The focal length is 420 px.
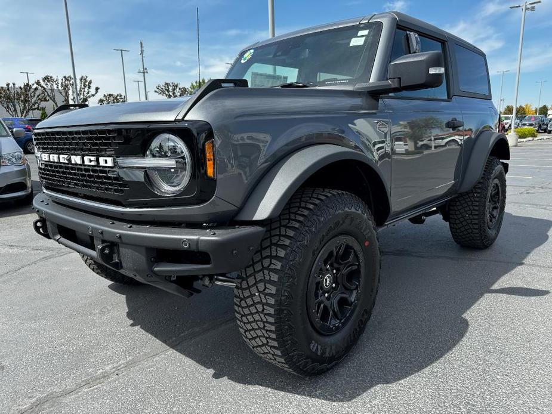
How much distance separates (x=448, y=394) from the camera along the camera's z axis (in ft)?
6.42

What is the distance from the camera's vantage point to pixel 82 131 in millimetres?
2084

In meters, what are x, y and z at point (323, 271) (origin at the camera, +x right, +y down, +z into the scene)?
(0.24, 0.33, 2.11)

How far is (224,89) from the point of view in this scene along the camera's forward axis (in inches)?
71.7

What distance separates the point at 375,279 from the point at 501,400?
812 millimetres

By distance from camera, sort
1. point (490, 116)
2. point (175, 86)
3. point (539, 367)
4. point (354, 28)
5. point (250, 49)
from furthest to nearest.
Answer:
point (175, 86)
point (490, 116)
point (250, 49)
point (354, 28)
point (539, 367)

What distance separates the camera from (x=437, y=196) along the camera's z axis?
11.0 ft

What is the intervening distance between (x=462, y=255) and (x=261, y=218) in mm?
3014

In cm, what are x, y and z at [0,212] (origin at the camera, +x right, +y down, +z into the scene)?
(-429, 9, 648)

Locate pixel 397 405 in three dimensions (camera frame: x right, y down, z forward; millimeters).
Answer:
(549, 902, 1889)

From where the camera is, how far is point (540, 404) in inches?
73.5

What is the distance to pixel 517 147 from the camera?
22.2 m

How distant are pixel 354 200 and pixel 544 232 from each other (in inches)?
149

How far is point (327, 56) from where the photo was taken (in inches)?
110

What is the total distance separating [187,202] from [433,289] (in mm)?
2243

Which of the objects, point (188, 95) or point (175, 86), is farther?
point (175, 86)

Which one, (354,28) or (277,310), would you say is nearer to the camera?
(277,310)

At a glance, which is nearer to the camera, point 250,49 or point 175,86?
point 250,49

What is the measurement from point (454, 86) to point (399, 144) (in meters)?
1.34

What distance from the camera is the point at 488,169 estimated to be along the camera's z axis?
402 cm

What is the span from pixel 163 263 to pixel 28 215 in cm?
546

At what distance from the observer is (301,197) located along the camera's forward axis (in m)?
2.04

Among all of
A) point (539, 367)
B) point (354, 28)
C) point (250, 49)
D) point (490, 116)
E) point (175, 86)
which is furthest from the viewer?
point (175, 86)
